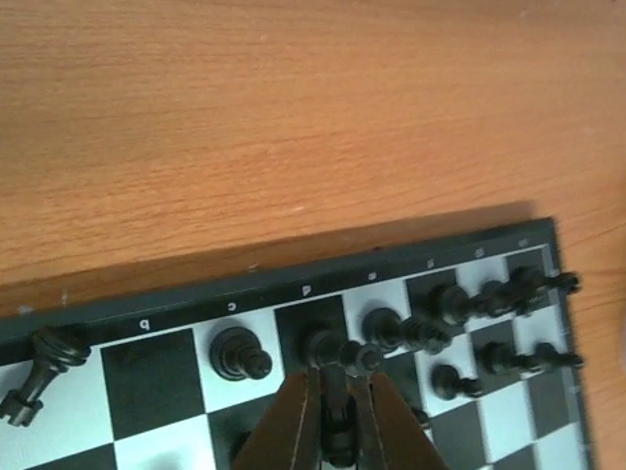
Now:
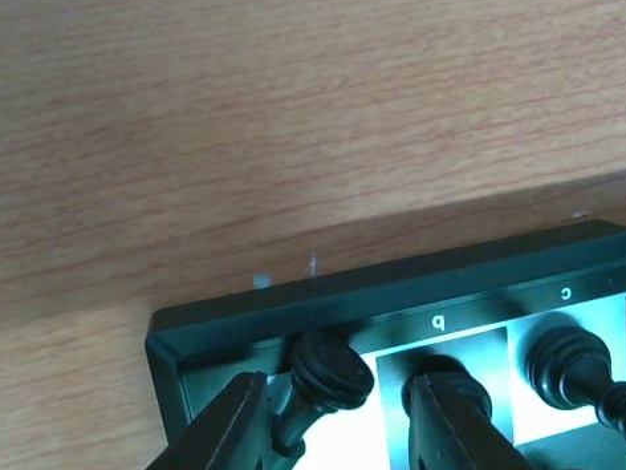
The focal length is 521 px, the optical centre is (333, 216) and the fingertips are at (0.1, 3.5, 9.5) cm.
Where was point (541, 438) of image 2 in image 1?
[228, 407]
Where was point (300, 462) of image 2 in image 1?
[39, 415]
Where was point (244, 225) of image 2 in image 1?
[14, 270]
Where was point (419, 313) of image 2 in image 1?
[130, 318]
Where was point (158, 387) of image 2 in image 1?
out of view
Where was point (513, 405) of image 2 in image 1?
[202, 383]
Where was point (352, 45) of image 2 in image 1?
[94, 161]
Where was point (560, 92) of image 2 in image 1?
[233, 191]
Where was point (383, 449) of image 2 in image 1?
[107, 416]
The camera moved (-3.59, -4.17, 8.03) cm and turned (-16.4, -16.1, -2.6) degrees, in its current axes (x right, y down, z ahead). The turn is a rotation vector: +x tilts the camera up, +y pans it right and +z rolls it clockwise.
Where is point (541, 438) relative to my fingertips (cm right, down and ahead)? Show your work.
Same point in image 1: (228, 407)
Lens distortion: small
Corrected for the turn = (228, 407) rotated by (16.4, 16.1, 2.6) degrees = (374, 246)
Parallax in y = 246 - 438 = -192 px
Pixels from centre = 246 - 216 = 30 px
Depth = (focal length * move down - pixels from centre * move ahead) / parallax = (521 * (-4.17) - 30 * 8.03) / (-192) = (-2172.57 - 240.9) / (-192) = -2413.47 / (-192) = 12.6 cm
Right of the camera = (x - centre x) * depth / focal length = (541 - 333) * 12.6 / 521 = 5.0 cm
Down from the camera = (y - centre y) * depth / focal length = (438 - 216) * 12.6 / 521 = 5.4 cm
Offset = (right, down, depth) - fingertips = (5.0, 5.4, 12.6) - (0.1, 3.5, 9.5) = (4.9, 1.9, 3.1) cm
Would closing now pinch that exact spot? no
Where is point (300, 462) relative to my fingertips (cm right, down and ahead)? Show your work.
Same point in image 1: (39, 415)
Lens distortion: small
Corrected for the turn = (39, 415) rotated by (16.4, 16.1, 2.6) degrees = (217, 237)
Parallax in y = 237 - 462 = -225 px
Pixels from centre = 237 - 216 = 21 px
Depth = (focal length * move down - pixels from centre * move ahead) / parallax = (521 * (-4.17) - 21 * 8.03) / (-225) = (-2172.57 - 168.63) / (-225) = -2341.2 / (-225) = 10.4 cm
Right of the camera = (x - centre x) * depth / focal length = (300 - 333) * 10.4 / 521 = -0.7 cm
Down from the camera = (y - centre y) * depth / focal length = (462 - 216) * 10.4 / 521 = 4.9 cm
Offset = (right, down, depth) - fingertips = (-0.7, 4.9, 10.4) - (0.1, 3.5, 9.5) = (-0.8, 1.4, 0.9) cm
Would closing now pinch that exact spot? maybe
